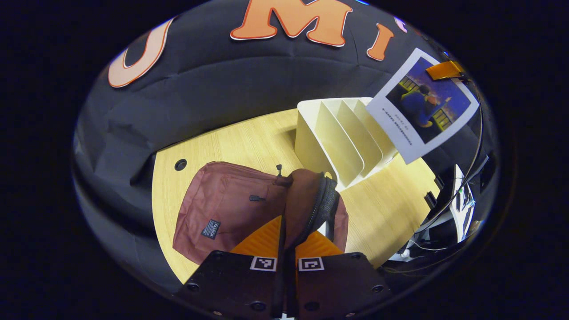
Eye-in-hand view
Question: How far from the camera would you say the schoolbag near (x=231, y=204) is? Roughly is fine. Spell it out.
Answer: Thirty-one centimetres.

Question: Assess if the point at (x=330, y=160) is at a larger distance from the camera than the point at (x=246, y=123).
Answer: No.

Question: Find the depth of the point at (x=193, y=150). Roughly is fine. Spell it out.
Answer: Forty-six centimetres.

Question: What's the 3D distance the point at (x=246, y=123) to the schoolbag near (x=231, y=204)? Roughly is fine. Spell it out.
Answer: Thirty-eight centimetres.

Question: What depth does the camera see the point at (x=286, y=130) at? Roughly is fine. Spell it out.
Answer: Fifty-three centimetres.

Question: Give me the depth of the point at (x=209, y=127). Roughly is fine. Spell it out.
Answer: Forty-eight centimetres.

